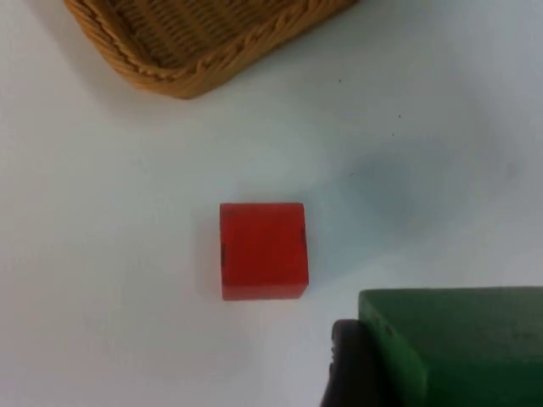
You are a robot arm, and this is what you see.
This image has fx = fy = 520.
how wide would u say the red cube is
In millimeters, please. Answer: about 48 mm
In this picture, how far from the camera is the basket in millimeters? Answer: about 370 mm
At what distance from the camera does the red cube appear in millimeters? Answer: about 294 mm
